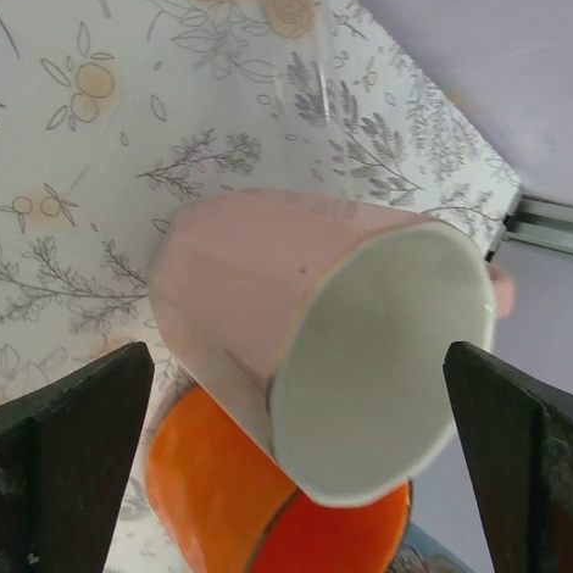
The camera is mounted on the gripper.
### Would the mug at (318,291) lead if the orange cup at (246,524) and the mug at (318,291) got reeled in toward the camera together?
Yes.

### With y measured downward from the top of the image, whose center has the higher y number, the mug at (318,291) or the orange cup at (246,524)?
The orange cup.

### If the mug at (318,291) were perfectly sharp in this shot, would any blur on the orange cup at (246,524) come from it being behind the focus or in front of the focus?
Behind the focus.

